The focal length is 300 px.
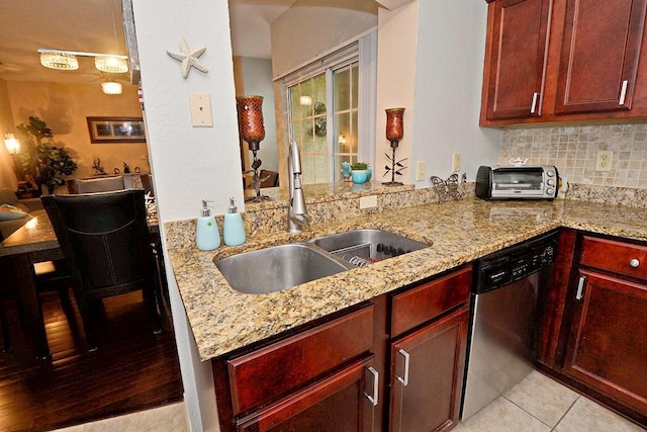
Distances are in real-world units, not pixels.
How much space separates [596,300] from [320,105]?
2488 mm

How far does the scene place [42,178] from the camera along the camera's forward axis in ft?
17.5

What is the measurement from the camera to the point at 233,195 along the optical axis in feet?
3.91

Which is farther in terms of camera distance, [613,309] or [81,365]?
[81,365]

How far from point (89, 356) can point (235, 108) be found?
196 centimetres

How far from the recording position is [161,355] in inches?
77.5

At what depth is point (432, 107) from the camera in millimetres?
1725

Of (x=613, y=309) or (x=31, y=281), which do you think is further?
(x=31, y=281)

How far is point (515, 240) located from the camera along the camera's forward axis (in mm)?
1193

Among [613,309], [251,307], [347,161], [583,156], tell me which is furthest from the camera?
[347,161]

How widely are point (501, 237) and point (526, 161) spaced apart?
1.13 metres

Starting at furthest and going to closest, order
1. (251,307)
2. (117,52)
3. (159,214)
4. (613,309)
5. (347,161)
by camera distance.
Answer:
(117,52)
(347,161)
(613,309)
(159,214)
(251,307)

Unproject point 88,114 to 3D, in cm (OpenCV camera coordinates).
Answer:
(-444, -191, 575)

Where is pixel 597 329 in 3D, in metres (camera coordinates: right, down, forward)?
(1.23, 0.51, 1.36)

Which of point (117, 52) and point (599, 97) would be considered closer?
point (599, 97)

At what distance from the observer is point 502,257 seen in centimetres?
117

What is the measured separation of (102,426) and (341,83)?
2754 mm

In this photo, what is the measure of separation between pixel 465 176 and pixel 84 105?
6799mm

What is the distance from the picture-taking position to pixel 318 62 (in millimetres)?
2818

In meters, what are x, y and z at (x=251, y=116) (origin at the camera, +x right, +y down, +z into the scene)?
(-0.28, -0.39, 1.19)

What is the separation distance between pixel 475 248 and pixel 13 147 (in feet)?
22.5

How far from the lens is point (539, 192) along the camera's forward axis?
1.79 meters

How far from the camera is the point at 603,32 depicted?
4.56 ft
